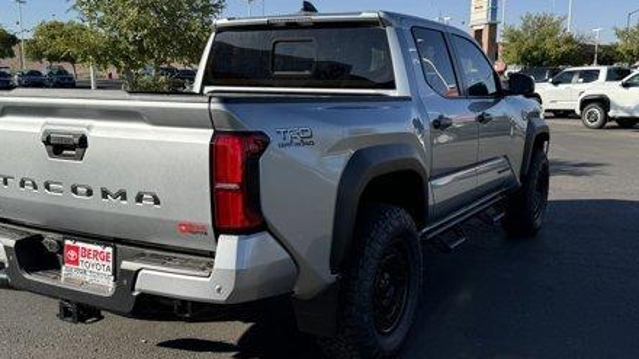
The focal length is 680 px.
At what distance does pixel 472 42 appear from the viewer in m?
5.62

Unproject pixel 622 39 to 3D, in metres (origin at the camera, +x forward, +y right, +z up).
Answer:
(45.46, 20.00, 9.20)

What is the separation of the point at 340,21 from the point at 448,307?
206 cm

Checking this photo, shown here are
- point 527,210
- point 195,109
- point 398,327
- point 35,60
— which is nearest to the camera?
point 195,109

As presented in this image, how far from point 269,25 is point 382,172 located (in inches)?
65.3

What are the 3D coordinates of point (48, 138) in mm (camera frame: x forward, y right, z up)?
(3107, -1223, 183)

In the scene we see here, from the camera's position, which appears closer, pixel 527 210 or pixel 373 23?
pixel 373 23

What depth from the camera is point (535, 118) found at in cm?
666

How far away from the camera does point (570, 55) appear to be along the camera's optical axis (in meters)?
43.0

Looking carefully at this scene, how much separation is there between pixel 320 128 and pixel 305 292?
2.46 ft

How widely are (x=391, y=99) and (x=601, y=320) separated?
2.10 meters

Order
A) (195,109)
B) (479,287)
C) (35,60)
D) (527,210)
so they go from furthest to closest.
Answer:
(35,60), (527,210), (479,287), (195,109)

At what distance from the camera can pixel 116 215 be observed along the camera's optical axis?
9.82ft

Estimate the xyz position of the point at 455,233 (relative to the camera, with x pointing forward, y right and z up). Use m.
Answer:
(5.04, 1.00, -0.40)

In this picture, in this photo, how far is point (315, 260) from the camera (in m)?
3.08

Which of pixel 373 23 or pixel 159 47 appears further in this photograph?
pixel 159 47

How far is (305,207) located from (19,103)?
1.45m

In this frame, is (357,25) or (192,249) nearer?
(192,249)

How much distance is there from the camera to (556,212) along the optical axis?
808 centimetres

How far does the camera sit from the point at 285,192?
287cm

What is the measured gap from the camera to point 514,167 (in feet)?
20.1

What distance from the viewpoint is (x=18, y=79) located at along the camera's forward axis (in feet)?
142

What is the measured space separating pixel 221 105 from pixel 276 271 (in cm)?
74
